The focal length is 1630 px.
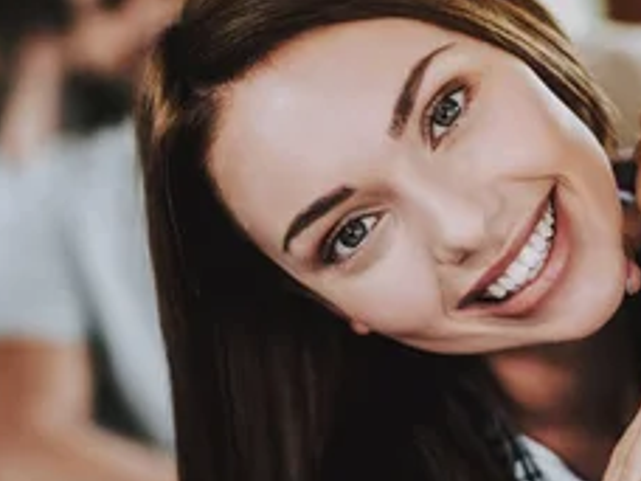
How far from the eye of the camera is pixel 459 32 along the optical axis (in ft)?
4.39

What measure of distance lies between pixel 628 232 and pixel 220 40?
376 millimetres

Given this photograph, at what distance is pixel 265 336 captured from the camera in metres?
1.49

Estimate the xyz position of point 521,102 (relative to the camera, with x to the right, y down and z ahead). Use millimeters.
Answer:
(159, -109, 1288)

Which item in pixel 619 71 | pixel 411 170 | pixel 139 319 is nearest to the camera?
pixel 411 170

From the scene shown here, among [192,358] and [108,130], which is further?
[108,130]

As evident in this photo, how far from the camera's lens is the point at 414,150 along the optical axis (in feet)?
4.20

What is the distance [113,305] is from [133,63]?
0.43 meters

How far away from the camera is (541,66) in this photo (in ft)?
4.60

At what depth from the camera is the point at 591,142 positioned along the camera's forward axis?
131cm

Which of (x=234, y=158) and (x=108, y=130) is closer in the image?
(x=234, y=158)

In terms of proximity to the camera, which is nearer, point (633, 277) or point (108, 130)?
point (633, 277)

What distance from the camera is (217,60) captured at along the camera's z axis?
1.36m

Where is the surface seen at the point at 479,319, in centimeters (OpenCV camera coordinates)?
(13, 6, 130)

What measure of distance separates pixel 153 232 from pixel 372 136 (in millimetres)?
283

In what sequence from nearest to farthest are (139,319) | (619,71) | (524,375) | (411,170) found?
(411,170), (524,375), (619,71), (139,319)

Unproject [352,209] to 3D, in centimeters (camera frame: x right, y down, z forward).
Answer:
(3, -2, 131)

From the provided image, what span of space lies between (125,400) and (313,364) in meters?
1.42

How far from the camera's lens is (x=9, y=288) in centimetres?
291

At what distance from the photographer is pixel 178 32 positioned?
56.5 inches

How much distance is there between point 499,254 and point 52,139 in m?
1.92

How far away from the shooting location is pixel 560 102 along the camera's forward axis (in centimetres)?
135

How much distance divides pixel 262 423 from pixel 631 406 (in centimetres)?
35
